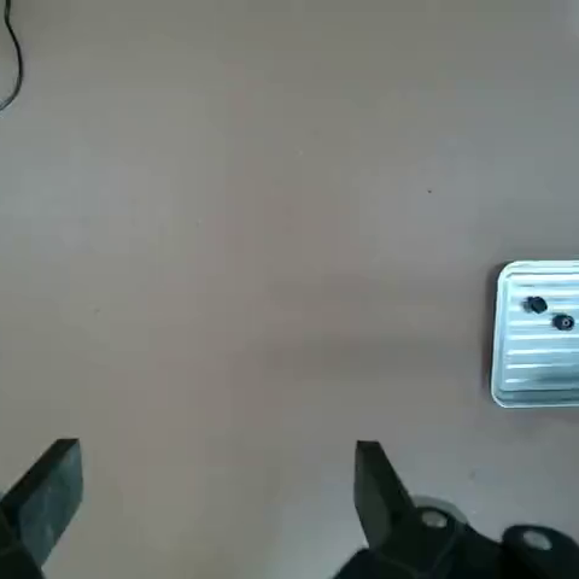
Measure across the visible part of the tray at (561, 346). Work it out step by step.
Physical size: about 19.9 cm
Opposite edges: (560, 261), (560, 405)
Size in pixels = 405 - 261 = 144 px
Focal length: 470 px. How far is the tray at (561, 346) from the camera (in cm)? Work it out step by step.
Depth = focal length * physical size / size in pixels = 470 * 19.9 / 144 = 65.0 cm
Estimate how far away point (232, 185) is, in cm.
58.7
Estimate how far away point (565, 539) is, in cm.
8.9
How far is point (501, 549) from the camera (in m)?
0.093
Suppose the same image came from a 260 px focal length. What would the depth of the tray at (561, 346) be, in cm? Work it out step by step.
Depth = focal length * physical size / size in pixels = 260 * 19.9 / 144 = 35.9 cm
